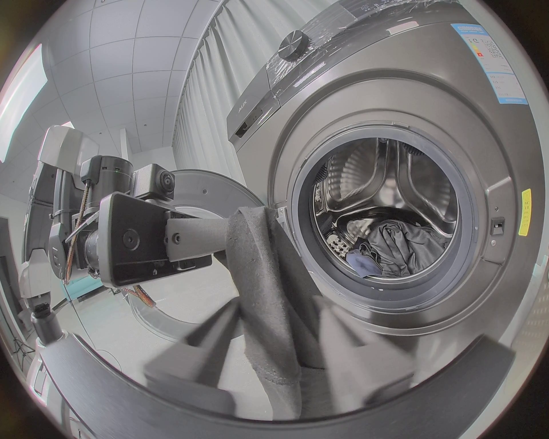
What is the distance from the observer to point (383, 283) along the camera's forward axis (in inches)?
10.71

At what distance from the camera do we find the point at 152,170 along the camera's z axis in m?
0.099

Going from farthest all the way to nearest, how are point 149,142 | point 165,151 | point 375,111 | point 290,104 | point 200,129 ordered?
point 165,151 → point 149,142 → point 200,129 → point 290,104 → point 375,111

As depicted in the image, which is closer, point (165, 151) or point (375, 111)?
point (375, 111)

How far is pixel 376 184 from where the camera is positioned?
40.4 cm

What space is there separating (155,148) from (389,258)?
17.179 feet

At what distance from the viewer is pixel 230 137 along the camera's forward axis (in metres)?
0.380

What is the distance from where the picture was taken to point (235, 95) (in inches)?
39.83

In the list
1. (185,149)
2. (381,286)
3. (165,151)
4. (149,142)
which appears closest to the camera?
(381,286)

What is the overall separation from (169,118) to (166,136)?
71.7 cm

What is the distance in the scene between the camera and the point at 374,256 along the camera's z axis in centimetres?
34.3

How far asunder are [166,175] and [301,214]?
0.865ft

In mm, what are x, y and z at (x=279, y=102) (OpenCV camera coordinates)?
(8, -217, 234)

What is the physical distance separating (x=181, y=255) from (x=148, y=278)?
0.026 metres

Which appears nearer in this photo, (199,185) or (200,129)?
(199,185)

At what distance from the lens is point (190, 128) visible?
204.8cm

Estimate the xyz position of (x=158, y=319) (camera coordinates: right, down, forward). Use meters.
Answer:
(-0.256, 0.221, 0.236)

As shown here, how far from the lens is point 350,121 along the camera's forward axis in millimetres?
176

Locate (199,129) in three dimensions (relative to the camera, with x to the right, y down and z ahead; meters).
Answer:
(-1.070, -1.274, 1.776)

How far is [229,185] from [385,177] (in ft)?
1.435

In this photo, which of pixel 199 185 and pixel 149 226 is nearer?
pixel 149 226

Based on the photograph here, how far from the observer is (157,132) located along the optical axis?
2.768m

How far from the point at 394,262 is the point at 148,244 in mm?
456
